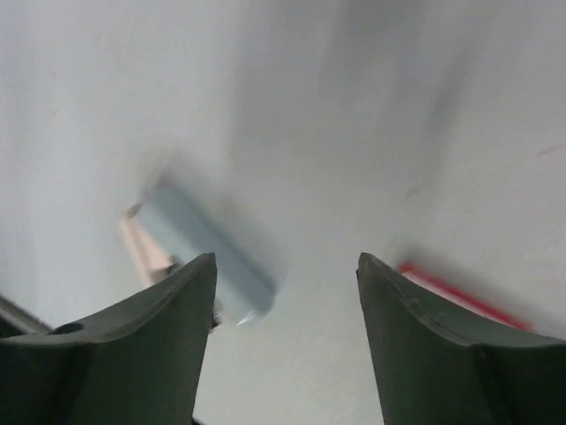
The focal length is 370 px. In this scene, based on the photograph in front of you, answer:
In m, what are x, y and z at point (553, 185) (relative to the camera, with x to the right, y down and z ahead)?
(0.119, -0.012, 0.157)

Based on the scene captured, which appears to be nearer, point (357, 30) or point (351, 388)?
point (357, 30)

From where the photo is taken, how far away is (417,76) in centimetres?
16.9

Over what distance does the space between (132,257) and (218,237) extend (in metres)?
0.087

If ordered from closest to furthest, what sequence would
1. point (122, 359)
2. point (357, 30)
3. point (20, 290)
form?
point (122, 359)
point (357, 30)
point (20, 290)

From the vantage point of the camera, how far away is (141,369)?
0.076 meters

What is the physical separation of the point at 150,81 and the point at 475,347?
0.766ft

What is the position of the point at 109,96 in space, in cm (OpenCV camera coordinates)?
(-11.7, -7.8, 24.9)

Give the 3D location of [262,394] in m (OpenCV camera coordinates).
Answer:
(-0.015, 0.134, 0.266)

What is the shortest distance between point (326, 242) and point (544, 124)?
0.118m

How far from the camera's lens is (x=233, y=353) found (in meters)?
0.266

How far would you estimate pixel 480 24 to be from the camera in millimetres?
154

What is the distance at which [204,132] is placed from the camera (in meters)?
0.225

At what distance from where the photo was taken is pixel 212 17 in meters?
0.203

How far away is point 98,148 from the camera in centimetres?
26.6

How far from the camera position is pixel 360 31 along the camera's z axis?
0.174 m

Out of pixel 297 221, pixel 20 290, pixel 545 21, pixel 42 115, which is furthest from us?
pixel 20 290

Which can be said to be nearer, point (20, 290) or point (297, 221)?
point (297, 221)

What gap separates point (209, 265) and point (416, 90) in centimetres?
12.3

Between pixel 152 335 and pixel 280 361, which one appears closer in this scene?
pixel 152 335

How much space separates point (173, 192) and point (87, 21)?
0.124m

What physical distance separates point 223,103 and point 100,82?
0.099m

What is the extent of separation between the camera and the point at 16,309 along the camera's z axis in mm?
378
